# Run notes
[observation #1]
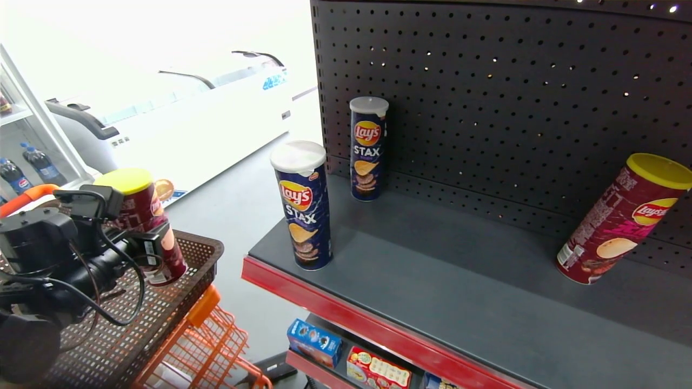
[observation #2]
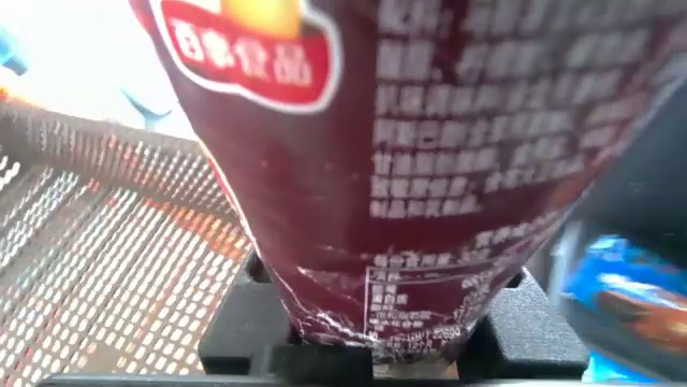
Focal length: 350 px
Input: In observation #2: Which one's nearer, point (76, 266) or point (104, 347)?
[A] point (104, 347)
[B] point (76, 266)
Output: A
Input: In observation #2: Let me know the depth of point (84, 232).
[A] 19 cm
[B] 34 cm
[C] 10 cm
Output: B
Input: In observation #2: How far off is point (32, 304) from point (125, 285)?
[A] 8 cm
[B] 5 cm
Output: A
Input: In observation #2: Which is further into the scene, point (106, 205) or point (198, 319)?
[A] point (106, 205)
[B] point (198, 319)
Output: A
